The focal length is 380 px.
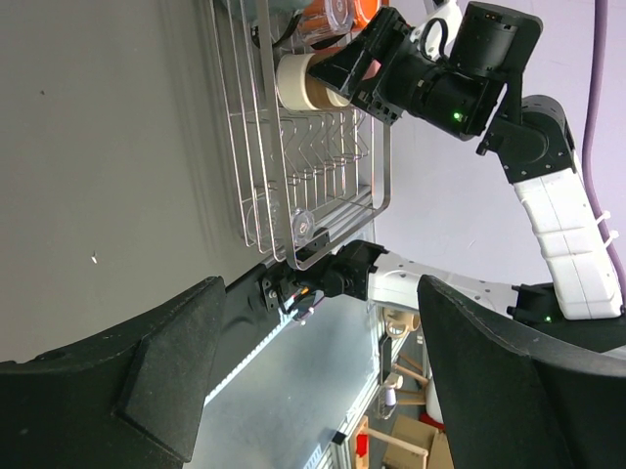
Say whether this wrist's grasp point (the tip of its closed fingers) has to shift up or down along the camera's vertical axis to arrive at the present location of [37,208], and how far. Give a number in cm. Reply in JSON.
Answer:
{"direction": "up", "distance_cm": 4.1}

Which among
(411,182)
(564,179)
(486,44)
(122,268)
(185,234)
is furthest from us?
(411,182)

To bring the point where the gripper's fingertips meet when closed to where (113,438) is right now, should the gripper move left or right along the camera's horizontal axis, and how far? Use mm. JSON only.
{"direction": "left", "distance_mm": 40}

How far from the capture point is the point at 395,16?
0.399m

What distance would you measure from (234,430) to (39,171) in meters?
0.444

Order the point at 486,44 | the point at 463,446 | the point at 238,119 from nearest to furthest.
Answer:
the point at 463,446, the point at 486,44, the point at 238,119

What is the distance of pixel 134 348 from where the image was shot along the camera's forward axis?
3.14 inches

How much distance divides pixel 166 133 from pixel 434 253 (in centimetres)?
65.0

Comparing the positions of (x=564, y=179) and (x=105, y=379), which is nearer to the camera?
(x=105, y=379)

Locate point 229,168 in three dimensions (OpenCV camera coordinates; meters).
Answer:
(-0.116, -0.087, 0.499)

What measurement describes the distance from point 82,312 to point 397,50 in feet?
1.351

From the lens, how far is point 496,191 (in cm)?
74.3

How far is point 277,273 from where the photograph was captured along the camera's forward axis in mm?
604

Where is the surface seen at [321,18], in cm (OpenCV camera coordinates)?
(0.4, -26.0, 45.4)

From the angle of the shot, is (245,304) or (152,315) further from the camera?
(245,304)

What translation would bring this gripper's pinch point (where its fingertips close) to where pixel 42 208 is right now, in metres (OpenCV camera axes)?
(-0.235, -0.042, 0.172)

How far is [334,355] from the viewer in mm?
830

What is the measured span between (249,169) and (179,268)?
0.538ft

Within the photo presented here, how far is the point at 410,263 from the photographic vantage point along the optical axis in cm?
56.3

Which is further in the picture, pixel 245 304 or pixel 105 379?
pixel 245 304

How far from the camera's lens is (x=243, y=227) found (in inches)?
21.12

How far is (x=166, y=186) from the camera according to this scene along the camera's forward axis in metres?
0.422

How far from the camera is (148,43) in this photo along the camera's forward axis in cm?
38.1

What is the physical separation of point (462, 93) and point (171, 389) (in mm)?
371

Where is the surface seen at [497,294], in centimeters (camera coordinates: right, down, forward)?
(23.4, 7.7, 49.5)

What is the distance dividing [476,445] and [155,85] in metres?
0.420

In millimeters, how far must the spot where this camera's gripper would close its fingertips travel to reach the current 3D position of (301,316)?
550
